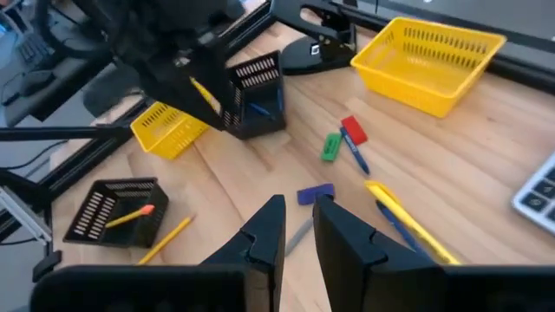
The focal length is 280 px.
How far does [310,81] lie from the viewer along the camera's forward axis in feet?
1.678

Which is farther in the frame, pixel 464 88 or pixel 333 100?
pixel 333 100

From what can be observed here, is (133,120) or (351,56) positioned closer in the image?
(351,56)

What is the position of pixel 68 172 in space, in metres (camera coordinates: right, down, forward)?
(-0.471, 0.031, 0.636)

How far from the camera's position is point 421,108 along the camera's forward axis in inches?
15.23

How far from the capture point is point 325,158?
15.87 inches

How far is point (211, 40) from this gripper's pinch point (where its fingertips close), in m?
0.225

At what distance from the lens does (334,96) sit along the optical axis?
469 mm

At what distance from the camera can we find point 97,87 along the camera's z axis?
0.208m

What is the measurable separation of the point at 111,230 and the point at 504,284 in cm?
57.0

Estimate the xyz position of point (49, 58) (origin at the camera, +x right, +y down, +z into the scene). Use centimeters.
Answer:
(-72.3, -32.1, 89.7)

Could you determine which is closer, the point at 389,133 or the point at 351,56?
the point at 389,133

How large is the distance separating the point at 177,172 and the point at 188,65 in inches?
10.53

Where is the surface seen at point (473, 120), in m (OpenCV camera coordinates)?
(0.254, -0.049, 0.357)

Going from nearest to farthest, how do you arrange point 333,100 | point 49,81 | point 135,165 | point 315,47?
point 333,100, point 315,47, point 135,165, point 49,81

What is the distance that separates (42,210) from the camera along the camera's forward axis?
0.601m

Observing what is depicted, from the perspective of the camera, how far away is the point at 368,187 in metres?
0.356

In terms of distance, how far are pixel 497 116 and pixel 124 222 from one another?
583mm

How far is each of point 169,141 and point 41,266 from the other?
32.4 centimetres

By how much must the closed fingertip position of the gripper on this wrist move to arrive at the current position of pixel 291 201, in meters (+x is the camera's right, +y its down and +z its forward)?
(0.013, 0.041, 0.285)

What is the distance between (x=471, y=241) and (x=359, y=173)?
14.2cm

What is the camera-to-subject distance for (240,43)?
0.656 meters

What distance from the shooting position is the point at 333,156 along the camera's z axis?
40.0cm

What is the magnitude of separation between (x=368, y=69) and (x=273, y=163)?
19.4 cm

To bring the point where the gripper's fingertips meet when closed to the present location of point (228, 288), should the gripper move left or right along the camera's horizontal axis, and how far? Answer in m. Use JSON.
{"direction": "left", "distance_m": 0.016}

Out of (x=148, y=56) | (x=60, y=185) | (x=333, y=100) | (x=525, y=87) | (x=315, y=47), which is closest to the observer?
(x=148, y=56)

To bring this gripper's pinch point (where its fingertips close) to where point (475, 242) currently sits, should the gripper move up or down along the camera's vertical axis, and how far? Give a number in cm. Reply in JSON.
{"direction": "down", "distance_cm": 6.8}
